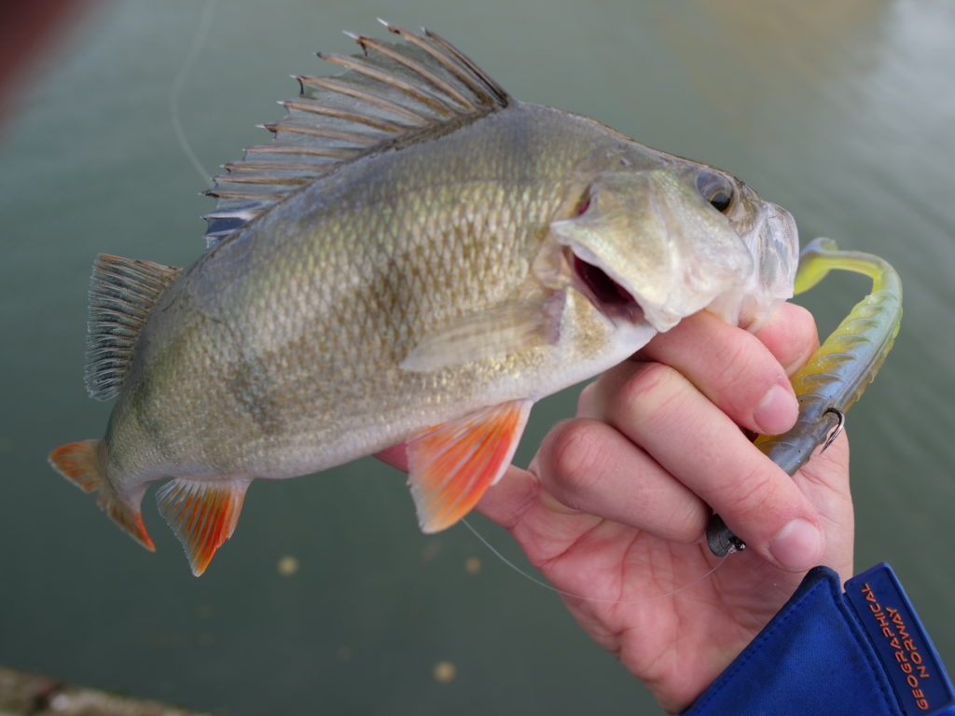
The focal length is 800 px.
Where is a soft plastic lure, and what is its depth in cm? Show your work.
Pixel: (830, 364)
Endpoints: (744, 548), (878, 259)
Span in pixels = √((878 − 744)² + (548 − 259)²) = 319 px
Real span ≈ 9.5 cm
Distance from the camera = focal length × real span / span in pixels = 800 × 9.5 / 319 = 23.8 cm
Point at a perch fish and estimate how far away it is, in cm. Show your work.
Pixel: (405, 293)
Endpoints: (49, 460), (726, 172)
Span in pixels = √((726 − 49)² + (460 − 172)²) = 736 px
Real span ≈ 18.9 cm
Distance from the camera = focal length × real span / span in pixels = 800 × 18.9 / 736 = 20.5 cm
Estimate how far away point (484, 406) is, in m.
0.205
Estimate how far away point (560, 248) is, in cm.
19.6
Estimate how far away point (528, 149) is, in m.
0.202
